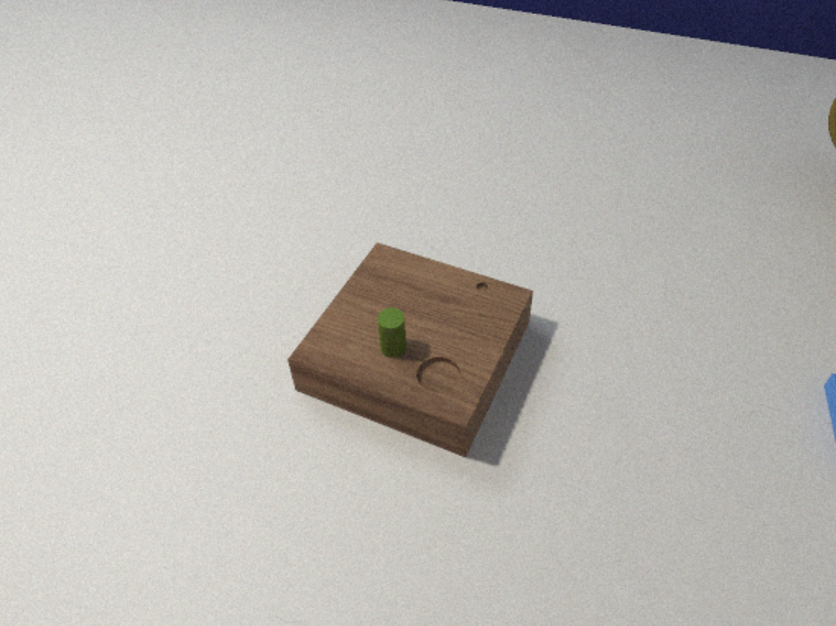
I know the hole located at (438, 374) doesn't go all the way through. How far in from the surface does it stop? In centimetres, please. 0.3
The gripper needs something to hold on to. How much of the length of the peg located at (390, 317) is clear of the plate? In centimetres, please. 2.3
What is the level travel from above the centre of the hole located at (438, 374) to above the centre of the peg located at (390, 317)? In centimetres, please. 2.8
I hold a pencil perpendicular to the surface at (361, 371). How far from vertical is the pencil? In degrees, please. 0
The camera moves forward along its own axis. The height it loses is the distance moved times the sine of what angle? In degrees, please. 48
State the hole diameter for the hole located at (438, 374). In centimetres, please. 2.1
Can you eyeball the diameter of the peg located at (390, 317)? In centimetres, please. 1.3
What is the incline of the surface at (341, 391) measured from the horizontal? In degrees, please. 90
